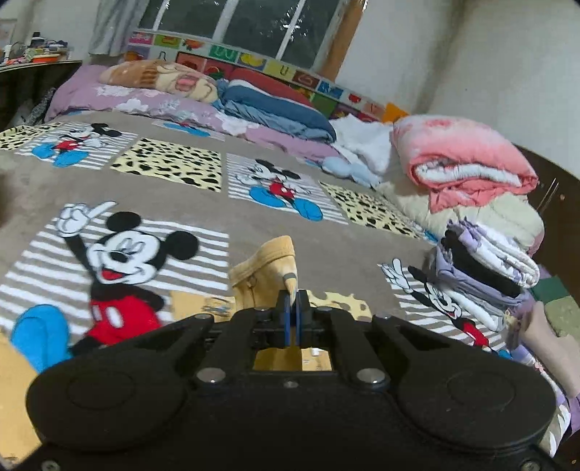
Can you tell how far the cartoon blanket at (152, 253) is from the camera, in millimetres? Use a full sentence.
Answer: The cartoon blanket at (152, 253) appears at a camera distance of 326 millimetres.
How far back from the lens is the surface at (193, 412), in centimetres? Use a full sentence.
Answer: The z-distance from the camera to the surface at (193, 412) is 4.8 centimetres.
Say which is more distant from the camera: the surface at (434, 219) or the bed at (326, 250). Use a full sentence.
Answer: When the surface at (434, 219) and the bed at (326, 250) are compared by camera distance, the farther is the surface at (434, 219).
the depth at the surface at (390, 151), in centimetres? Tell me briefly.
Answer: The depth of the surface at (390, 151) is 118.0 centimetres.
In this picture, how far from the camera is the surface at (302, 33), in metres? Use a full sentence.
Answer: The z-distance from the camera to the surface at (302, 33) is 1.300 metres.
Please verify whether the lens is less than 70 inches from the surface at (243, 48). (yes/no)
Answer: yes
